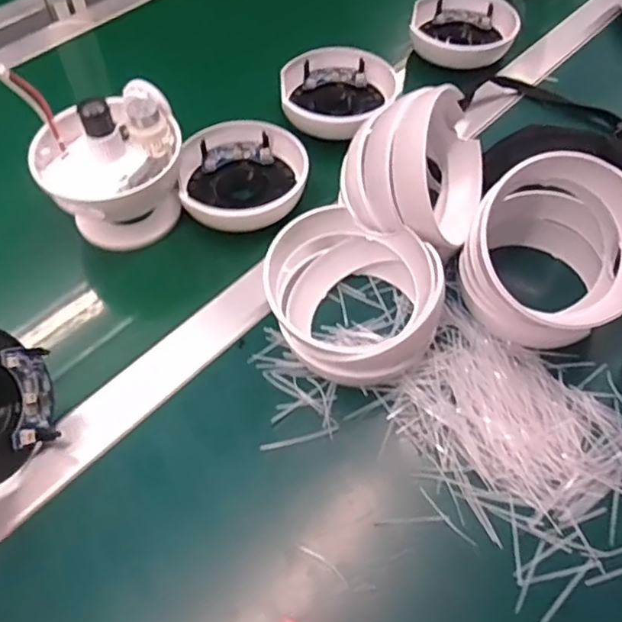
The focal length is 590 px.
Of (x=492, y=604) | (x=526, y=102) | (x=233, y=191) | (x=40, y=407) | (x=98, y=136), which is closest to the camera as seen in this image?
(x=492, y=604)

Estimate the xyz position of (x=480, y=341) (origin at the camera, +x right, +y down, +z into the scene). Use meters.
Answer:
(0.128, 0.023, 0.446)

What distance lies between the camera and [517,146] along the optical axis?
0.477 m

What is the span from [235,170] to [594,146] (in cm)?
29.8

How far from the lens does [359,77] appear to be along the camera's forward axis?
60.6 cm

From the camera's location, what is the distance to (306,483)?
389 millimetres

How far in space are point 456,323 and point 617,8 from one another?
0.505 meters

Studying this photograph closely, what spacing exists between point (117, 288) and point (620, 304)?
0.418 metres

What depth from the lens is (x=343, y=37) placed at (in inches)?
67.77

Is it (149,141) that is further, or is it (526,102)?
(526,102)

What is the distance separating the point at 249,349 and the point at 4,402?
16.8 centimetres

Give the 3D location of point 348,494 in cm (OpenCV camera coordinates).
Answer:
(2.4, 11.9, 38.7)

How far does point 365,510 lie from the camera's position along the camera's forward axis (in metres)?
0.381

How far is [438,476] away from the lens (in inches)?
15.54

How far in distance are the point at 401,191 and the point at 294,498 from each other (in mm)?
221

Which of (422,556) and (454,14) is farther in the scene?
(454,14)

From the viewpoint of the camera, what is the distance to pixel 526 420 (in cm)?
41.0

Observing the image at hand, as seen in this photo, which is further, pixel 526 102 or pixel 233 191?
pixel 526 102

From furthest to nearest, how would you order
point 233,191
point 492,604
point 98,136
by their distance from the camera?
point 233,191
point 98,136
point 492,604

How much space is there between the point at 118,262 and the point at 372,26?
140.7 cm

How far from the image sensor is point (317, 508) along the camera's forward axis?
0.382m

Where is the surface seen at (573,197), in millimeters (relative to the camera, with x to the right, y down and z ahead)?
(201, -87, 452)
